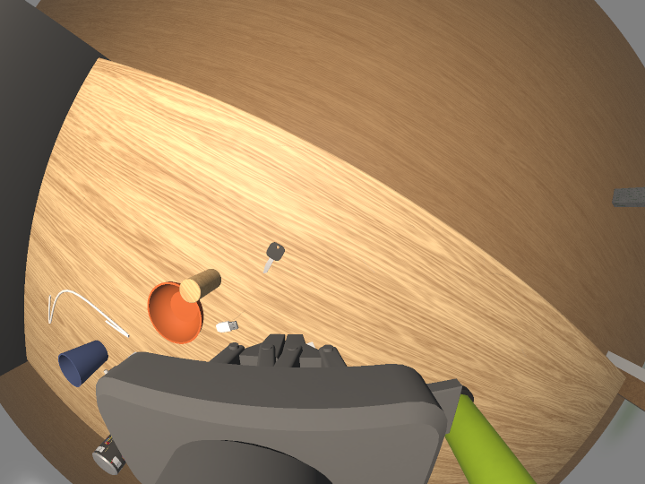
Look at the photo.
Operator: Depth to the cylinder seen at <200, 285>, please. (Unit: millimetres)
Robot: 297 millimetres
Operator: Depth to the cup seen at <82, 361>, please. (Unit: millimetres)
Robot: 302 millimetres
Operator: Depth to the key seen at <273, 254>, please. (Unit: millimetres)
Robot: 362 millimetres
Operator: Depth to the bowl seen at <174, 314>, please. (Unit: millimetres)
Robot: 367 millimetres
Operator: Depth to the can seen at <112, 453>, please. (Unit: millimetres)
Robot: 319 millimetres
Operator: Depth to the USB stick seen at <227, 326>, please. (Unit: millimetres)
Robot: 365 millimetres
